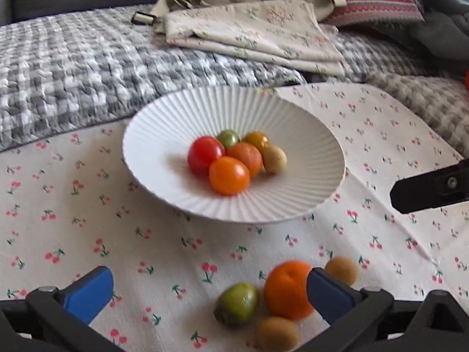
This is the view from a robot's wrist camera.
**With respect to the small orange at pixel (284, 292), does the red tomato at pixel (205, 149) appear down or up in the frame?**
up

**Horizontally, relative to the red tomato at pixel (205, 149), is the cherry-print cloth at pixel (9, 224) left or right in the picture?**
left

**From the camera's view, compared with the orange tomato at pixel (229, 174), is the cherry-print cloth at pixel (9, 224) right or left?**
left

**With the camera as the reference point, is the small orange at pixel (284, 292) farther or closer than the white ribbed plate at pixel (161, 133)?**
closer

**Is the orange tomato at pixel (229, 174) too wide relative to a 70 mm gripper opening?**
No

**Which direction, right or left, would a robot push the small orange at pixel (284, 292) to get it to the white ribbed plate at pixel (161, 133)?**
left

